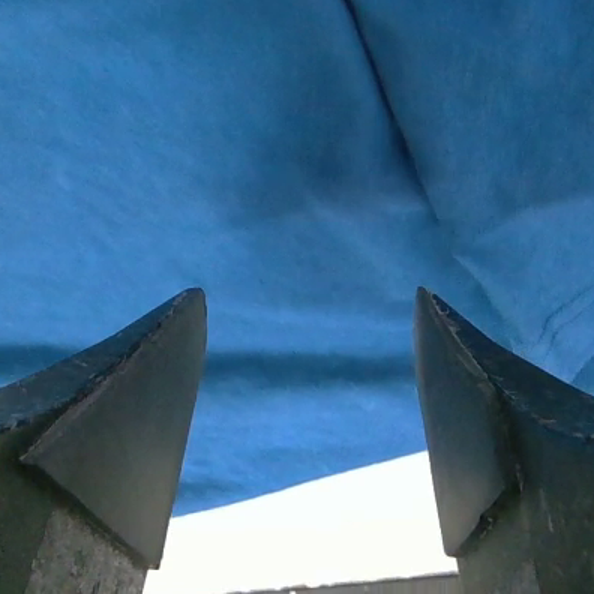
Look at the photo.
Operator: Would the tool's pointing direction hit within 2 cm of the blue cloth at column 305, row 98? True or false?
Robot: False
Operator: remaining end effector advance to the blue cloth at column 305, row 98, in cm? Reply in plain English.
Robot: Looking down the gripper's axis, the fingertips are behind the blue cloth at column 305, row 98 by 3.8 cm.
